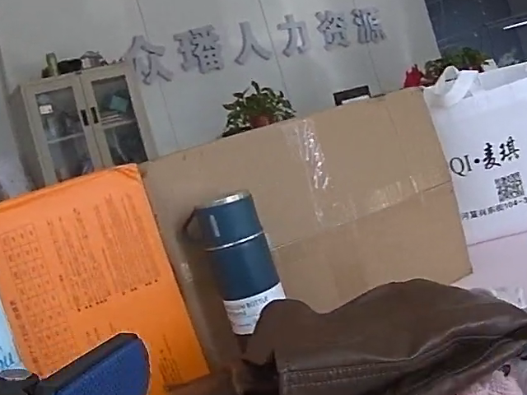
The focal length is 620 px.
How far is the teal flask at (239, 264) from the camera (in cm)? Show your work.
True size ≈ 6.1 cm
Edge pixels: (214, 273), (270, 254)
Size in the image = √((270 − 214)² + (273 − 254)²) = 59 px
Distance = focal length × true size / size in the image = 620 × 6.1 / 59 = 64.1 cm
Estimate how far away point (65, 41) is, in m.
3.900
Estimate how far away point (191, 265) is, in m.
0.647
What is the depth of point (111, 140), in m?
3.779
